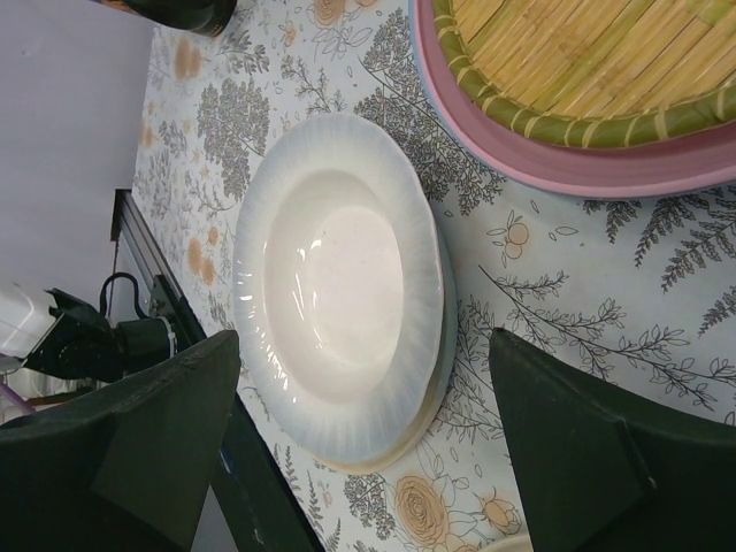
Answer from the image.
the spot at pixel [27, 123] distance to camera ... 58 centimeters.
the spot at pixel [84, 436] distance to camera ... 7 centimeters.
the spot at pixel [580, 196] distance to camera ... 15 centimeters.
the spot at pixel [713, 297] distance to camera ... 15 centimeters.
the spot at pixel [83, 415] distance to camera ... 8 centimeters.
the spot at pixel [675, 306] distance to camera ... 16 centimeters.
